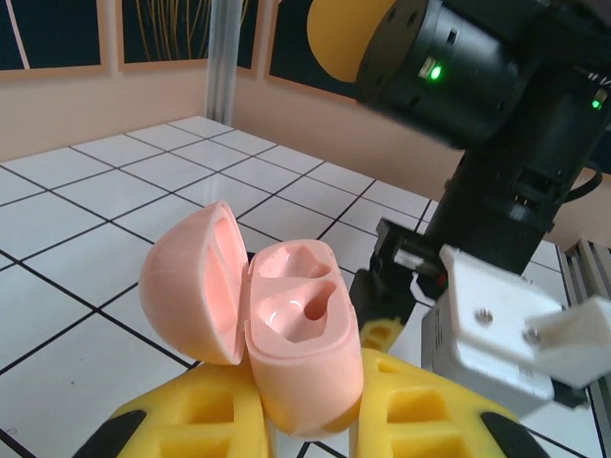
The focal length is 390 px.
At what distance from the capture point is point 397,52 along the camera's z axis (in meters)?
0.168

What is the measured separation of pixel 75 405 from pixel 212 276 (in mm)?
248

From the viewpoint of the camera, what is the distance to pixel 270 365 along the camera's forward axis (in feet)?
0.207

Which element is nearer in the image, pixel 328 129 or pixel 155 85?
pixel 155 85

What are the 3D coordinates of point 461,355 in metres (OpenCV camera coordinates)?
(0.057, 0.046, 0.141)

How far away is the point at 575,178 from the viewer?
0.197 meters

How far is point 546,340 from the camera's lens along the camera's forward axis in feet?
0.484

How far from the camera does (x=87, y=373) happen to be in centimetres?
27.0

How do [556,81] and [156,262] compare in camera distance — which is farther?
[556,81]

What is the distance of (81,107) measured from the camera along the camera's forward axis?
566 millimetres

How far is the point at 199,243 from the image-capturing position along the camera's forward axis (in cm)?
6.9

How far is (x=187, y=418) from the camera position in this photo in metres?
0.067

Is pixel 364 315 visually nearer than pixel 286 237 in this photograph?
Yes

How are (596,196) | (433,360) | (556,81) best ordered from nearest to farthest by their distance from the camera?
1. (433,360)
2. (556,81)
3. (596,196)

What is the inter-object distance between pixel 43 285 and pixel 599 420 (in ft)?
1.597

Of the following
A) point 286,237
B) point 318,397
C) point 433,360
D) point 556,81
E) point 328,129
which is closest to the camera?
point 318,397

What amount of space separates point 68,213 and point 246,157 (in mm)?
308

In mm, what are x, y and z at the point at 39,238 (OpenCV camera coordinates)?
(-266, 10, 382)

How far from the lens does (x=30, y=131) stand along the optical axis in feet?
1.679

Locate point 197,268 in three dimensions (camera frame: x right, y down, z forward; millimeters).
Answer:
(-18, 6, 63)

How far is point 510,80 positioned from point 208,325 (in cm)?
17.3

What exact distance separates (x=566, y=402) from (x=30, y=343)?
330mm

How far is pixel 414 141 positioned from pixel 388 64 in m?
0.562
